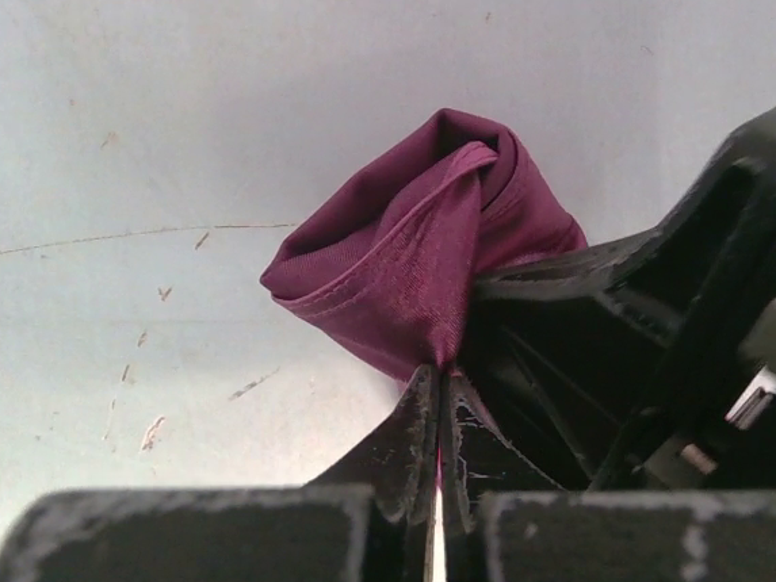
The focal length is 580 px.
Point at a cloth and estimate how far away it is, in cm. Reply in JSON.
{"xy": [447, 213], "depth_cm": 14.5}
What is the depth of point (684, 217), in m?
0.085
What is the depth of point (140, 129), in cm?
16.9
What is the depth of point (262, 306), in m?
0.182
